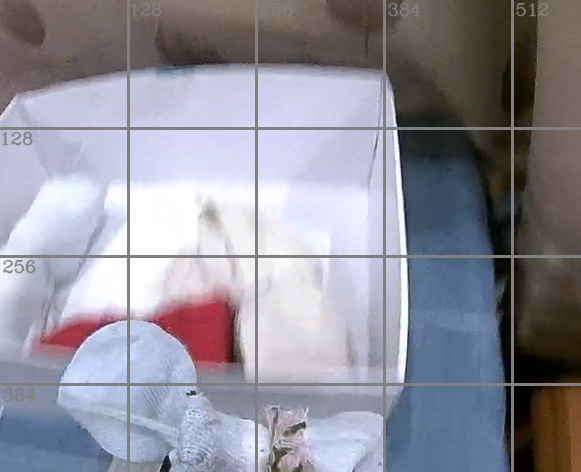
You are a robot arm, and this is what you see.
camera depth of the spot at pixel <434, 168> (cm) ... 40.1
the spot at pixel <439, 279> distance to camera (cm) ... 32.8
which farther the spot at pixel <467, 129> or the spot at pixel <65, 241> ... spot at pixel <467, 129>
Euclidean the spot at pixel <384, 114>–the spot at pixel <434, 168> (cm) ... 12.9
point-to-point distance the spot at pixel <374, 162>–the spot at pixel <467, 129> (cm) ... 11.3
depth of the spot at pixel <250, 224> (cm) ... 28.7
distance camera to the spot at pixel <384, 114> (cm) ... 29.1
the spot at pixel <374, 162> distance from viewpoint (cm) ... 33.2
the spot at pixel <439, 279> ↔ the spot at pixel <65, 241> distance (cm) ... 26.9
